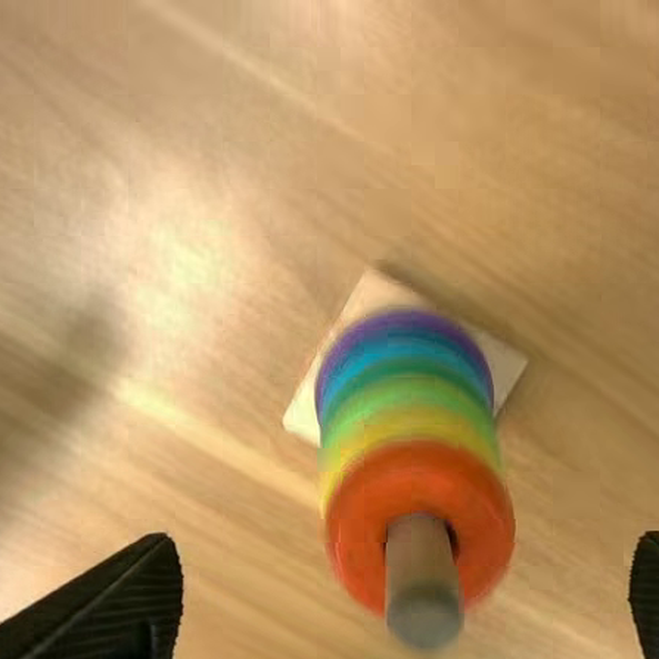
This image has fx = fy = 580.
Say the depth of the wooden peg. About 11.0 centimeters
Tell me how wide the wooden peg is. About 1.3 centimeters
